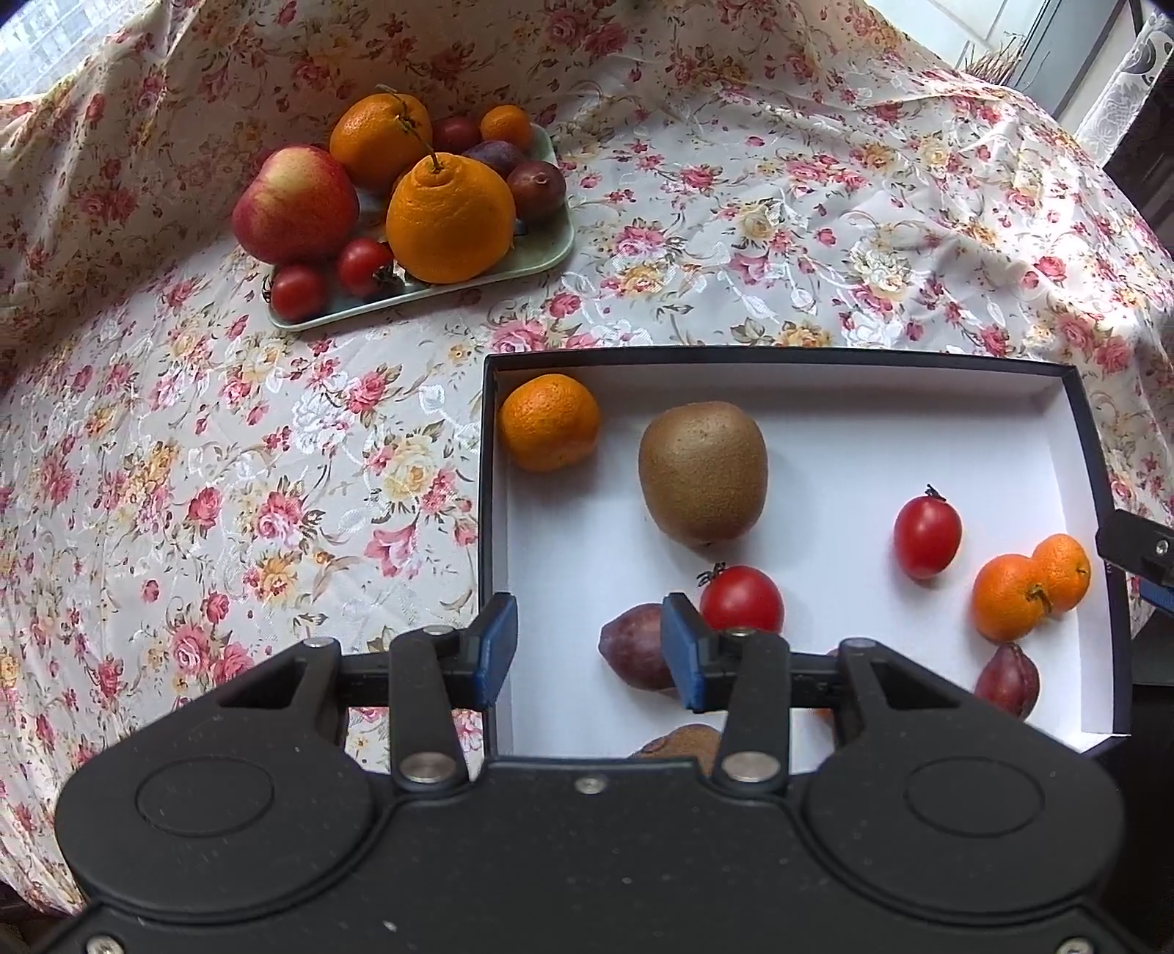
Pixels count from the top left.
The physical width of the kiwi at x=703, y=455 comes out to 5.1 cm.
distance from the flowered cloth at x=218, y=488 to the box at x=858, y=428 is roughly 33.7 cm
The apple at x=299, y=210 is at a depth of 23.8 cm.
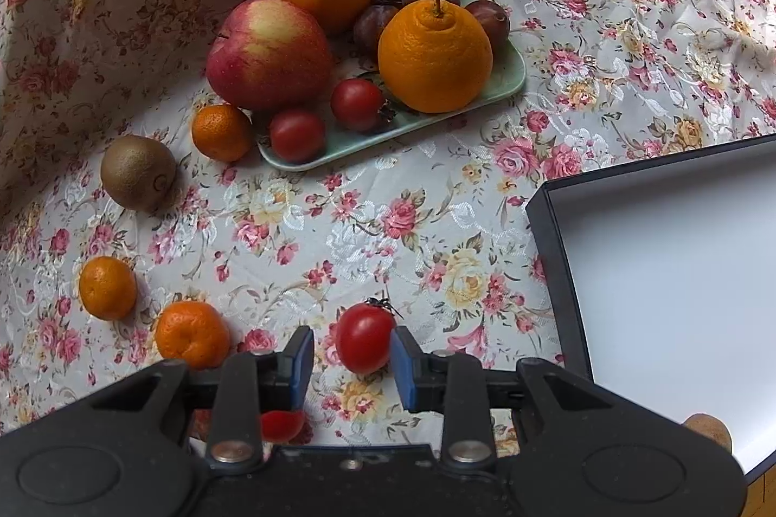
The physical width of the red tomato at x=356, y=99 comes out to 3.1 cm.
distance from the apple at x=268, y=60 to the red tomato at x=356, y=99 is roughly 5.7 cm
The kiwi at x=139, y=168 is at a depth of 23.2 cm.
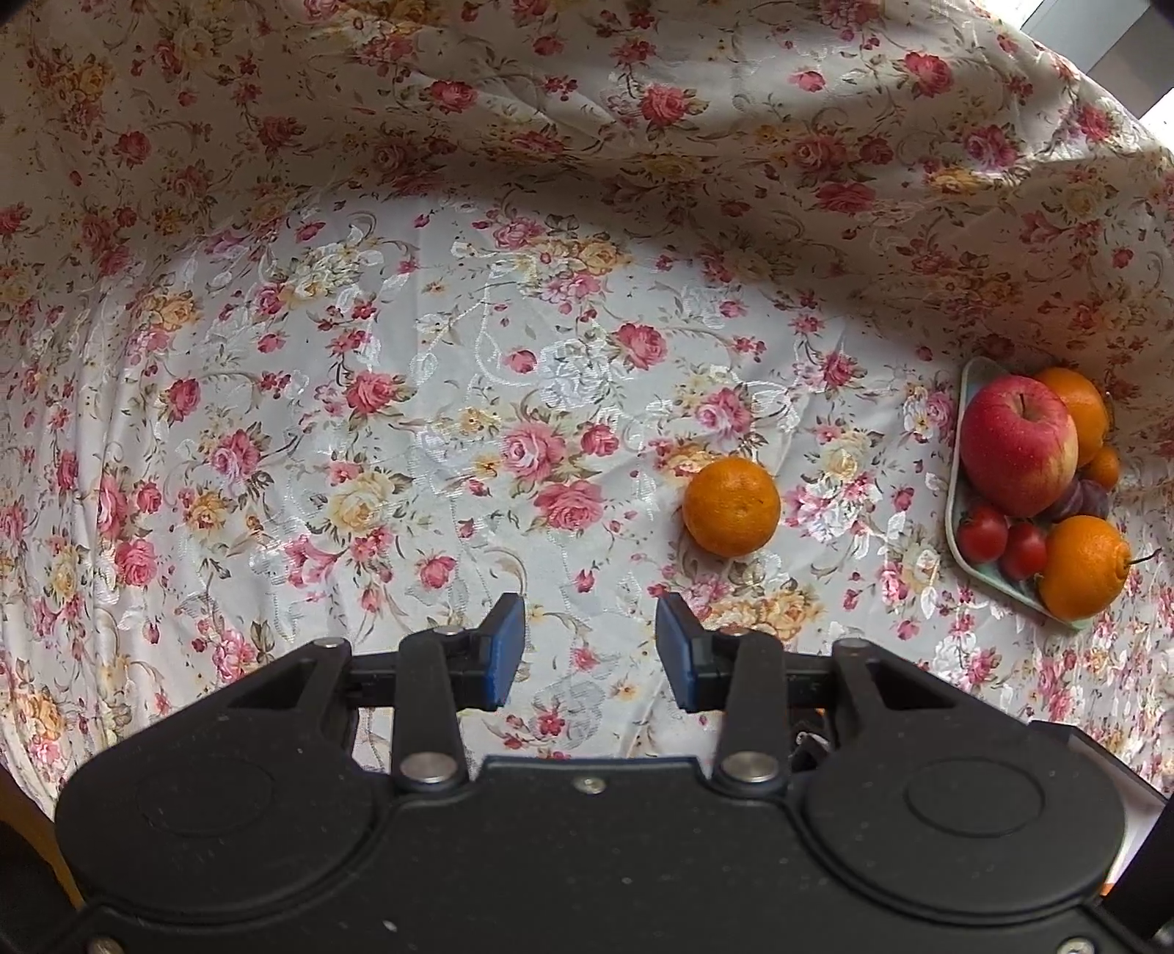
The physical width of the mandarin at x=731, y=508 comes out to 4.2 cm.
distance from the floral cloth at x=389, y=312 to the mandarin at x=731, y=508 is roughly 19.1 cm
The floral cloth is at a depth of 25.7 cm.
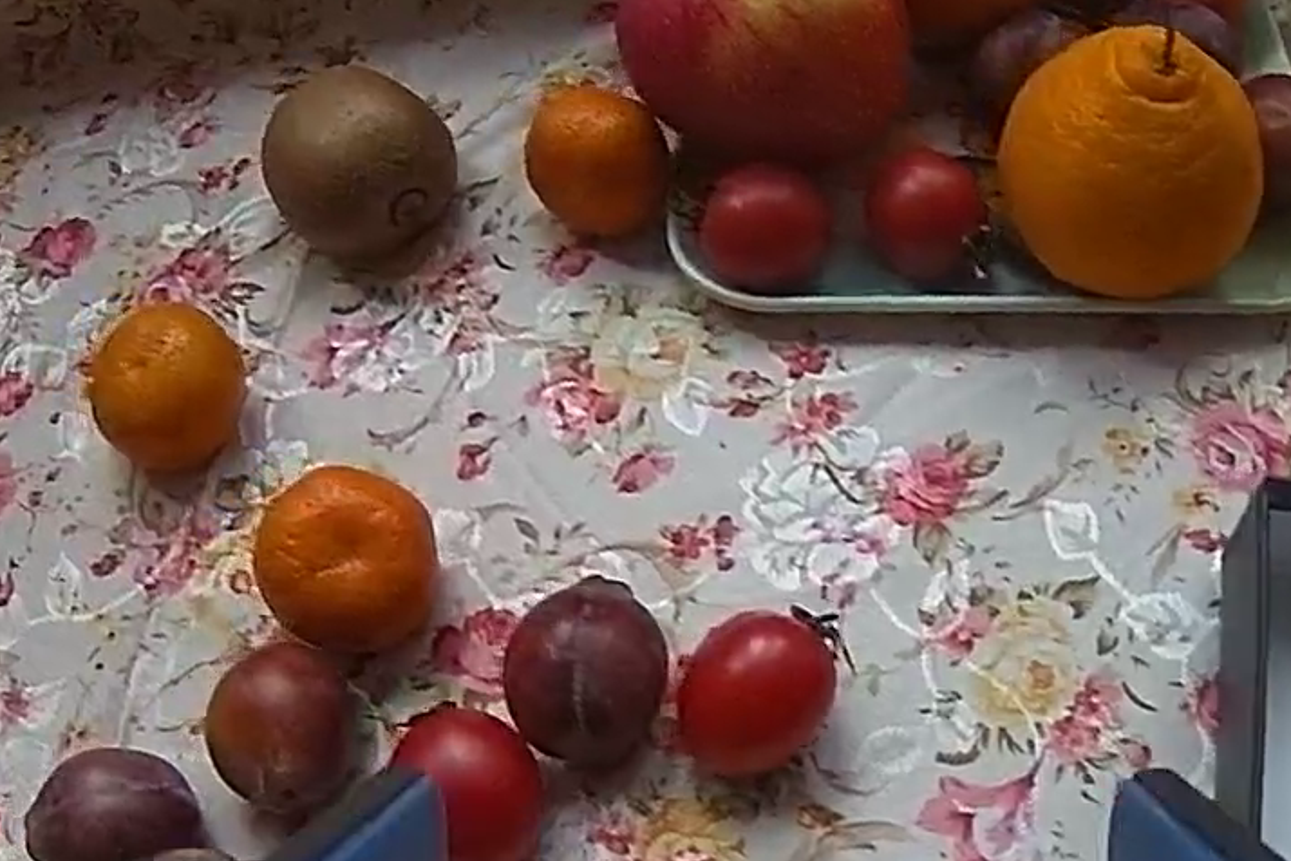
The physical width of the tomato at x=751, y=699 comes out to 3.3 cm.
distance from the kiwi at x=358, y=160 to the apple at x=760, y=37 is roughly 11.2 cm
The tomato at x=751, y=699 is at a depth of 27.6 cm.
